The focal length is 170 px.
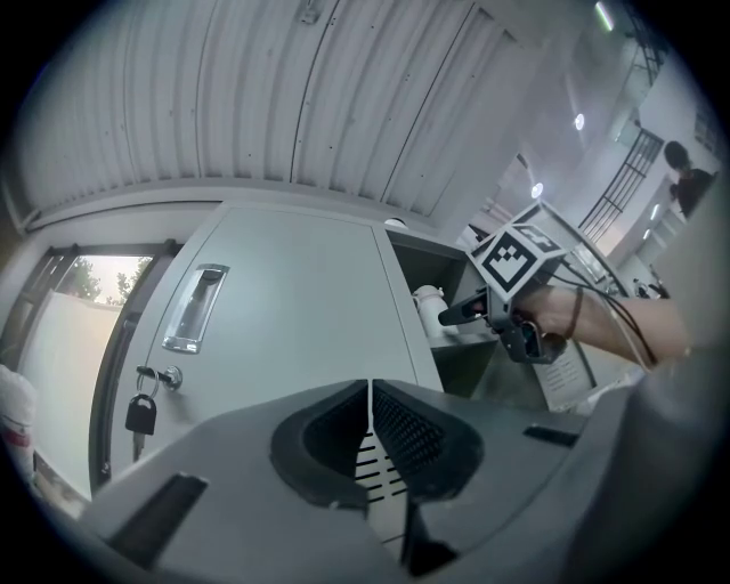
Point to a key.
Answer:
(140, 413)

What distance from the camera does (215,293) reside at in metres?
0.144

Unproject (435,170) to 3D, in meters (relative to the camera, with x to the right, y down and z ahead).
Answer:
(0.531, -0.978, 1.140)

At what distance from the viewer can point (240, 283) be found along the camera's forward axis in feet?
0.531

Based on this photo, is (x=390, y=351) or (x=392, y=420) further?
(x=390, y=351)

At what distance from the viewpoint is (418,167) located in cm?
111.8

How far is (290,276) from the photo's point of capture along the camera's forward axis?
0.189 metres

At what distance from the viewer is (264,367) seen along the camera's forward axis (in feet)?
0.407

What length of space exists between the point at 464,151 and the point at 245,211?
5.163 feet

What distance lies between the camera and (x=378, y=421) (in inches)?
3.86

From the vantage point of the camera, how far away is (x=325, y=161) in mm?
1012

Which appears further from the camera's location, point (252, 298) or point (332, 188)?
point (332, 188)

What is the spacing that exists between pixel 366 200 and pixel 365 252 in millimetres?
1211

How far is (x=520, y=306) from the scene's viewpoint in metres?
0.169

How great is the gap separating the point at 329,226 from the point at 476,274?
1.230 feet

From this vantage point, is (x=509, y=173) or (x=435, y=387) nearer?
(x=435, y=387)

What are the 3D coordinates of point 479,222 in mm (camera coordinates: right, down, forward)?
(2889, -1837, 3816)
